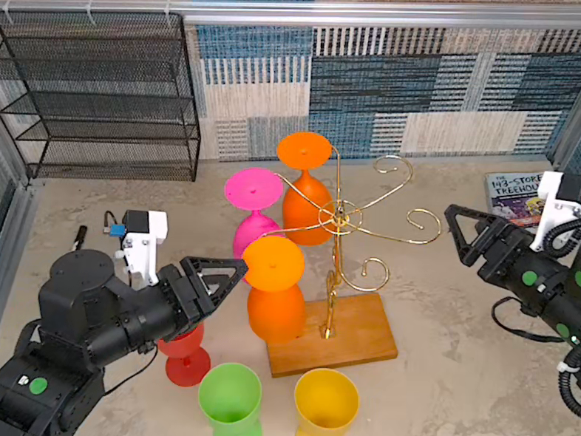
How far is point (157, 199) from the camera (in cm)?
117.9
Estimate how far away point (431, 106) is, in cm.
118.3
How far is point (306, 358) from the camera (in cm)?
93.9
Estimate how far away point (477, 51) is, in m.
1.078
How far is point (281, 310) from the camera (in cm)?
74.0
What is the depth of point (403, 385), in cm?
91.7
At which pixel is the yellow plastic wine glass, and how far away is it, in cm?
(327, 400), 79.2 cm
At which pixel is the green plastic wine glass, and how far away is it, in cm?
(230, 394), 79.3 cm
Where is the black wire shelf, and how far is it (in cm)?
(84, 96), 112.5 cm
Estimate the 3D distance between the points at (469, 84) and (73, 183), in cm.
85.9
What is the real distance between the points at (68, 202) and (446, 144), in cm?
82.8
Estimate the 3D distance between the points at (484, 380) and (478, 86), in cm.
58.3
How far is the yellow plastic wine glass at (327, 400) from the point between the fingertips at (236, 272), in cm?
25.9
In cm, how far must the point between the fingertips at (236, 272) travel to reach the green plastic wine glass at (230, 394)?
22.3
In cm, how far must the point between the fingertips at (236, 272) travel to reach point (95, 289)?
20.5
